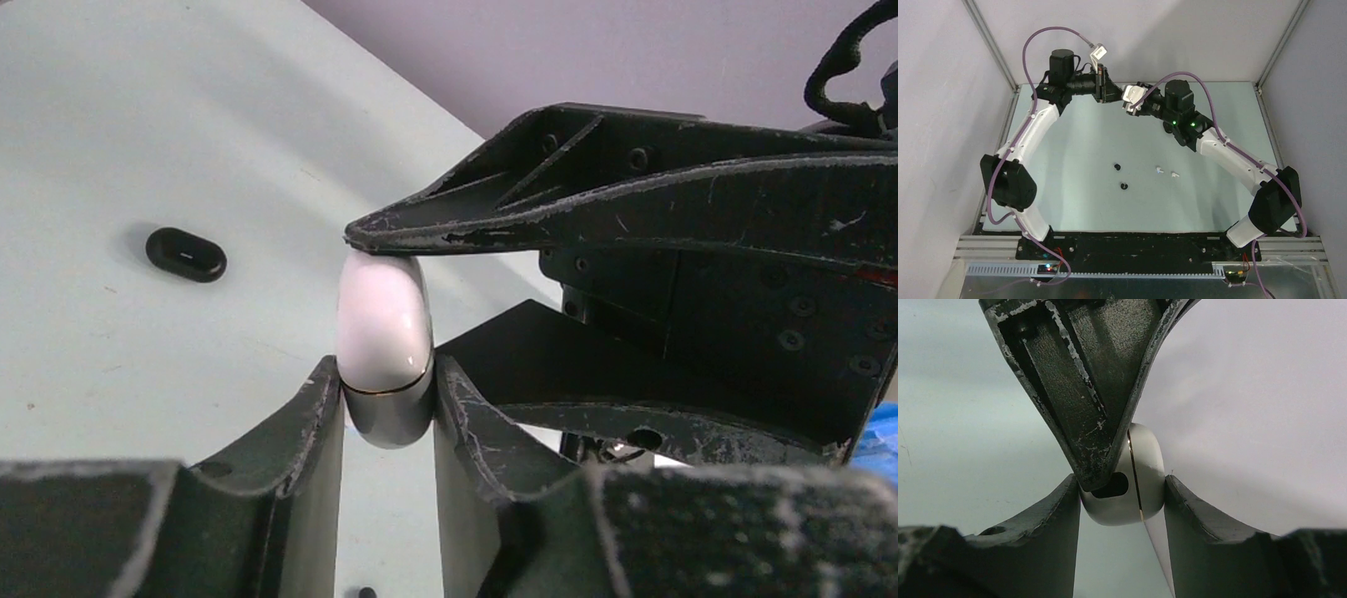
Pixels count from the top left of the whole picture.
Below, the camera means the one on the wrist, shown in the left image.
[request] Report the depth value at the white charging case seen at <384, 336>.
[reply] Close to 12.1 centimetres.
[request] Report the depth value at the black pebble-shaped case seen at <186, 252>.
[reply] Close to 45.6 centimetres.
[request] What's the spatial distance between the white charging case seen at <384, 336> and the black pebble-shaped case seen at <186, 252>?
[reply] I'd say 38.3 centimetres.
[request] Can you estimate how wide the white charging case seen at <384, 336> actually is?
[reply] Best guess: 2.3 centimetres.
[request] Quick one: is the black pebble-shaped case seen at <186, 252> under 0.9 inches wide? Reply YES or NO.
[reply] NO
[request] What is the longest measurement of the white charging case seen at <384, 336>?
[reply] Somewhere around 4.7 centimetres.
